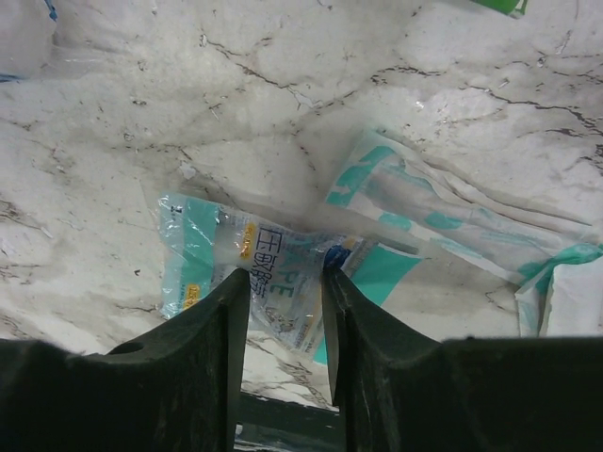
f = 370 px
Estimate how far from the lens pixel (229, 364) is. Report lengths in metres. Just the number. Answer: 0.089
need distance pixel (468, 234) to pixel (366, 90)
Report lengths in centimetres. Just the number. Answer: 6.0
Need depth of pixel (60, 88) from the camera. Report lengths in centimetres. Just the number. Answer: 12.1
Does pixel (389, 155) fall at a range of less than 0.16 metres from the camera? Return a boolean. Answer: true
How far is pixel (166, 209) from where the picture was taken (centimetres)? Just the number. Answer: 14.4
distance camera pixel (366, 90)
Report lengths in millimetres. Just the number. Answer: 108
